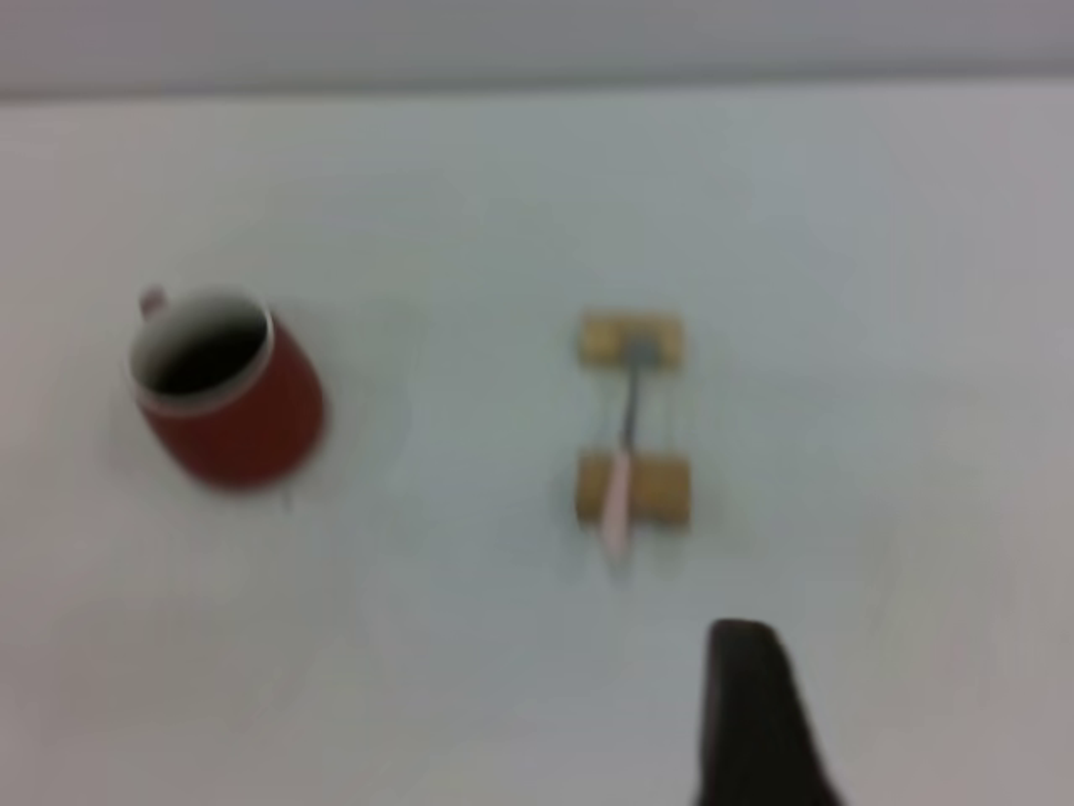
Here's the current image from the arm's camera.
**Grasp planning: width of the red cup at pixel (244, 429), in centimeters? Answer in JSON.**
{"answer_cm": 8.9}

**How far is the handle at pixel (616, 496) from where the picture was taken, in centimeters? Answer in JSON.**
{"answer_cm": 53.4}

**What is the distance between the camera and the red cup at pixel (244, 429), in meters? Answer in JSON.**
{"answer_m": 0.554}

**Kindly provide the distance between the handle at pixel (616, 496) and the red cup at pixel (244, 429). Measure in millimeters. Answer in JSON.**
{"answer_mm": 204}

